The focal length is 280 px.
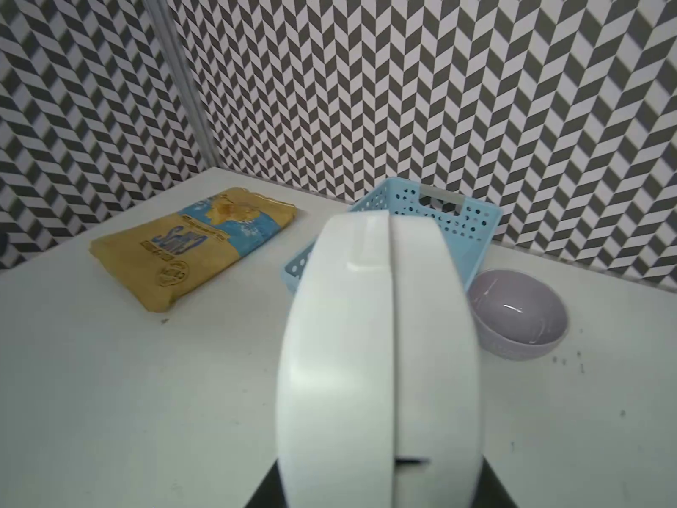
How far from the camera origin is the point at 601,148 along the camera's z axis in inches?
14.33

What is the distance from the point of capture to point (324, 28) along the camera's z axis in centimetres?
46.7

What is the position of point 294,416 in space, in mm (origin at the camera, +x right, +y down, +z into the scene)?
(-8, 29, 54)

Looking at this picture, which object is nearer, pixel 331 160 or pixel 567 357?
pixel 567 357

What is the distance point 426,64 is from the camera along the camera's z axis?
422 mm

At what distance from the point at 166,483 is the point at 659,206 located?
2.180 feet

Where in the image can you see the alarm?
(378, 351)

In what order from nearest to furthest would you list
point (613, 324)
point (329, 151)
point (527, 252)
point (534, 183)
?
point (613, 324) → point (534, 183) → point (527, 252) → point (329, 151)

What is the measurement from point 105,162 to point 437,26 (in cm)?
65.6

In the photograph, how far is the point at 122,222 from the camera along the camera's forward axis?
63.5cm

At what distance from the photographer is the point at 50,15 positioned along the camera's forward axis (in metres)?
0.511

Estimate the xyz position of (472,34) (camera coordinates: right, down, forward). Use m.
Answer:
(0.181, -0.274, 0.377)

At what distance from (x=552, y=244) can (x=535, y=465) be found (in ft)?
1.110

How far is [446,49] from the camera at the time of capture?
0.400 m

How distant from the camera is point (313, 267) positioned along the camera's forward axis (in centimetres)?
6.9

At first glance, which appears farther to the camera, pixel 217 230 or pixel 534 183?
pixel 217 230

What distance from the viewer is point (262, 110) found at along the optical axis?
2.055ft

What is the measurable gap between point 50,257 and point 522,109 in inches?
32.04
